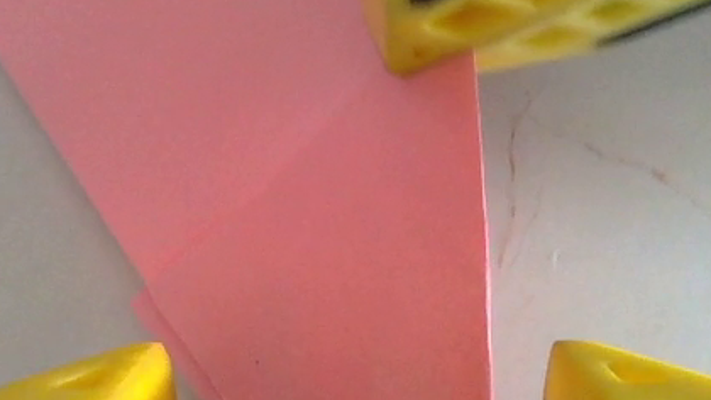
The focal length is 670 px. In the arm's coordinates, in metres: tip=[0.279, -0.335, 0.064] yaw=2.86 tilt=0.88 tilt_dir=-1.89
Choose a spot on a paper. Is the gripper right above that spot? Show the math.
Paper: pixel (298, 234)
Spot straight below the gripper: (352, 394)
Gap right in the image ≈ -0.012 m
Gap up in the image ≈ 0.033 m
Image right, in the arm's axes = (cos(yaw), sin(yaw)) = (cos(2.86), sin(2.86)) = (-0.961, 0.278)
Image up, in the arm's axes = (-sin(yaw), cos(yaw)) = (-0.278, -0.961)
Move = gap right × image right + gap up × image up = -0.012 × (-0.961, 0.278) + 0.033 × (-0.278, -0.961) = (0.002, -0.035) m
New position = tip + move = (0.279, -0.335) + (0.002, -0.035) = (0.281, -0.370) m
Distance to move = √(0.002² + (-0.035)²) = 0.035 m
Lined up (within 0.02 m)? 0.035 ≥ 0.02, so no
